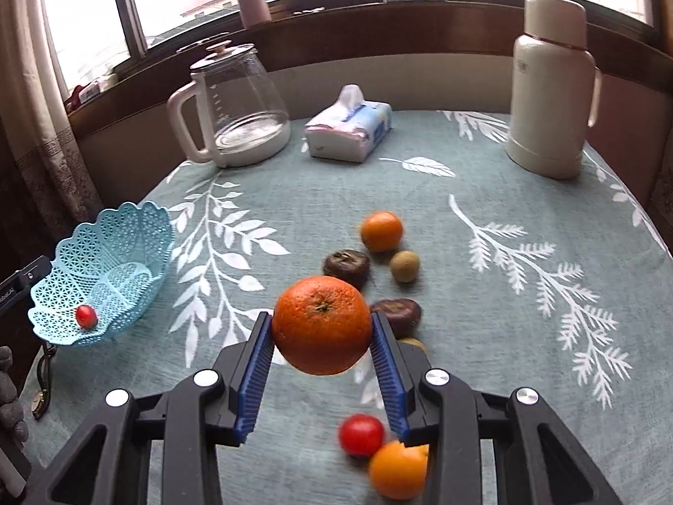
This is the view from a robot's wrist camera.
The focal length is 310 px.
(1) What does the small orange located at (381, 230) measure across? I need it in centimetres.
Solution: 4.0
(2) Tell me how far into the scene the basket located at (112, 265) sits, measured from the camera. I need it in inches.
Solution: 13.3
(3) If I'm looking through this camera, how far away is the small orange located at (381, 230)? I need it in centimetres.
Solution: 27.9
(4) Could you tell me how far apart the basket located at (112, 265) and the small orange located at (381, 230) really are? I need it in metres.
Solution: 0.340
